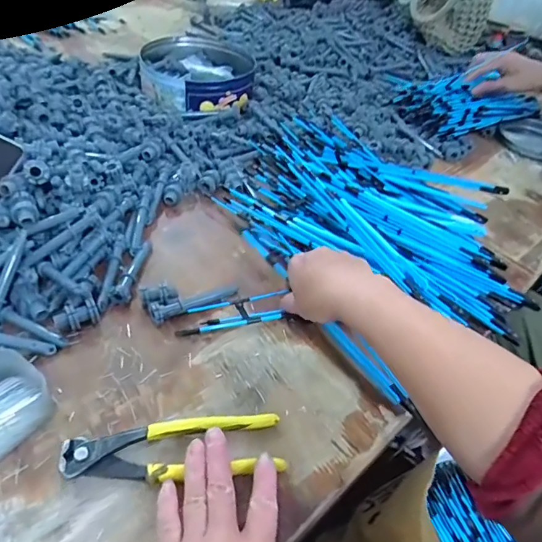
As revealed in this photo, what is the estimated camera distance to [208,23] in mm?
1139

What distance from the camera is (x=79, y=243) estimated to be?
0.474 meters

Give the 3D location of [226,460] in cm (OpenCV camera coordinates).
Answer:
(-3.3, 14.1, 33.5)

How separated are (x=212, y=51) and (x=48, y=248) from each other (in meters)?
0.570

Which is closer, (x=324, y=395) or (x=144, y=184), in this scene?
(x=324, y=395)

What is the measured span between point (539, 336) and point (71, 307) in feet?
2.013

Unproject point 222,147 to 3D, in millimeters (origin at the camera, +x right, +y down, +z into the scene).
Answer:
(-73, -185, 679)

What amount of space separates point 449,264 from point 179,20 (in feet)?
3.274

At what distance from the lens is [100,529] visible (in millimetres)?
313

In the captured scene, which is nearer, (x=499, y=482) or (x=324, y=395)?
(x=499, y=482)

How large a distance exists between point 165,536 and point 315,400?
165 millimetres

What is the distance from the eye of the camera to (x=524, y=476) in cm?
25.2

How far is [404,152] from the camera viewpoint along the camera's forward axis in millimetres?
712

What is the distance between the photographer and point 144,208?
538mm

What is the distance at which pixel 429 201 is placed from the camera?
2.022ft

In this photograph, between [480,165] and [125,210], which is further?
[480,165]

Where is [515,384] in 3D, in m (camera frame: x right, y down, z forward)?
(0.149, 0.069, 0.275)

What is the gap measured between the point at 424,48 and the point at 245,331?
1040mm

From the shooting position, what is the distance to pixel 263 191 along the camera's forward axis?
601mm

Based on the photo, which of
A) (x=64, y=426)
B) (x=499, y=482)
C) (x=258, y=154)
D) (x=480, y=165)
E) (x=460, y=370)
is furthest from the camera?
(x=480, y=165)

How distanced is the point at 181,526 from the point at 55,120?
51.6 cm

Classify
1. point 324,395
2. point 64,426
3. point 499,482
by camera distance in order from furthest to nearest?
point 324,395, point 64,426, point 499,482

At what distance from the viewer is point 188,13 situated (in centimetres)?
115.2
